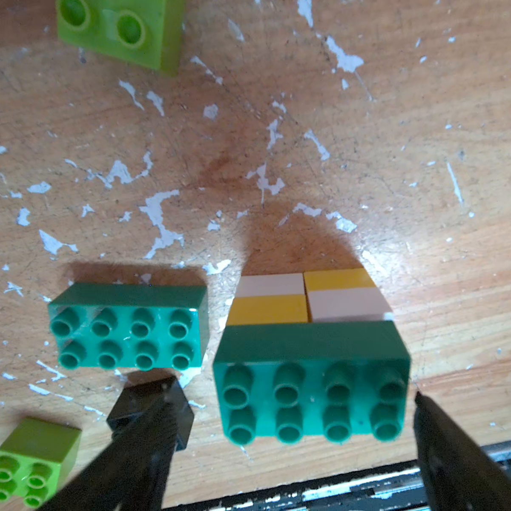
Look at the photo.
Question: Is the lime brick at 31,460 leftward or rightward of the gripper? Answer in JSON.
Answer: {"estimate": "left"}

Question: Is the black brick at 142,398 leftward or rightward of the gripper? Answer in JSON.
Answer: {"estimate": "left"}

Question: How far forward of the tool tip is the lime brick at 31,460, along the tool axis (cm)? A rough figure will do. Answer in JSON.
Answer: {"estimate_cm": 3}

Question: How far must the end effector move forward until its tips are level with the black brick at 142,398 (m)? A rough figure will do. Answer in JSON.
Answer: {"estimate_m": 0.04}

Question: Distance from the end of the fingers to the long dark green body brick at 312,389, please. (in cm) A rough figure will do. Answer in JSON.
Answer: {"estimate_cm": 1}

